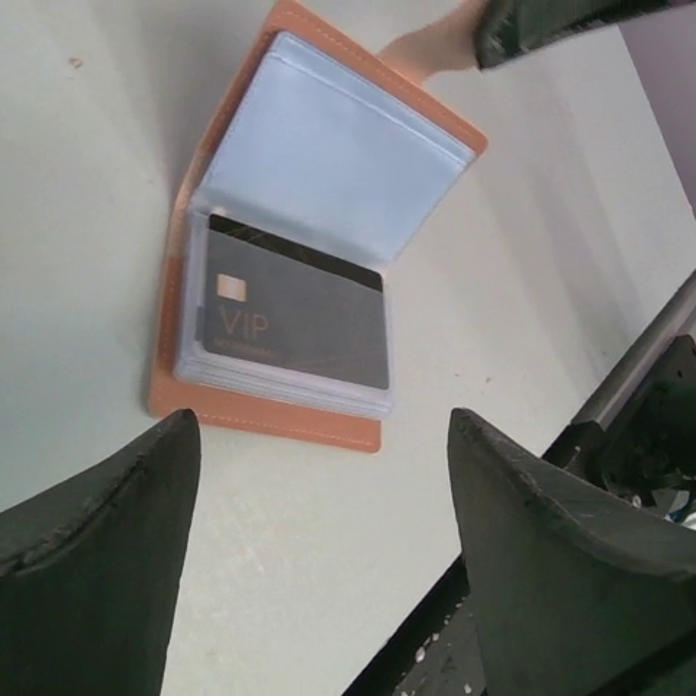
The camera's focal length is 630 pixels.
Question: What are the coordinates, in m, of the black VIP credit card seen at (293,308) in a camera-centered frame with axes x right, y down, z forward?
Answer: (-0.014, -0.016, 0.240)

